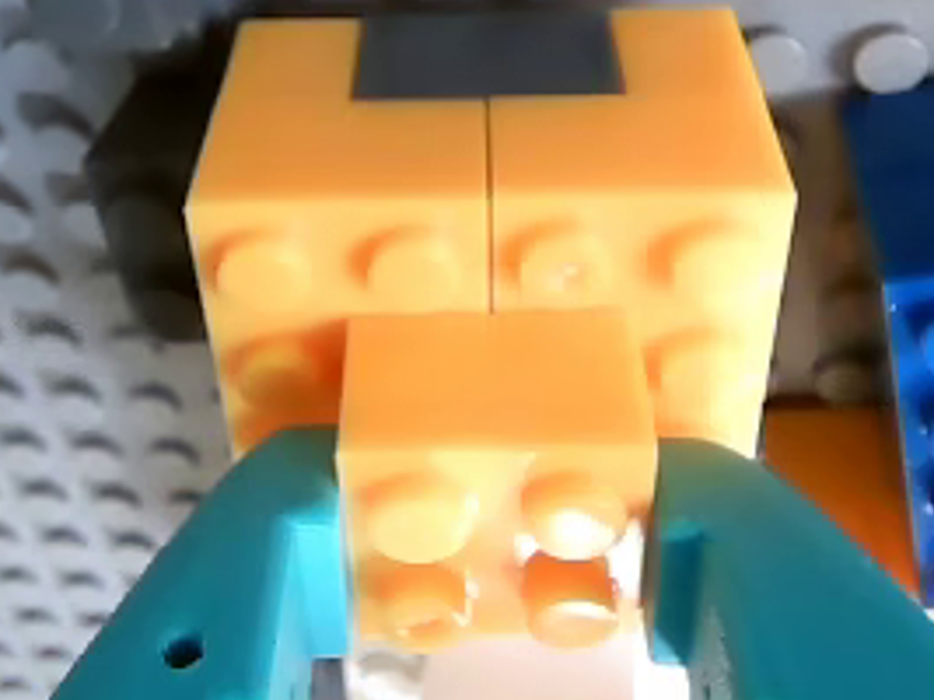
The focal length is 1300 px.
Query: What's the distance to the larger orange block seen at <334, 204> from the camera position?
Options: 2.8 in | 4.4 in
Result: 2.8 in
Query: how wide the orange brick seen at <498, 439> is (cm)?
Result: 1.7 cm.
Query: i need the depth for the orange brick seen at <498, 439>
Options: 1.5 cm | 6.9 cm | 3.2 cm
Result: 6.9 cm
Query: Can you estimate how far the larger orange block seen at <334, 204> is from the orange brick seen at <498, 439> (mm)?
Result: 16 mm.
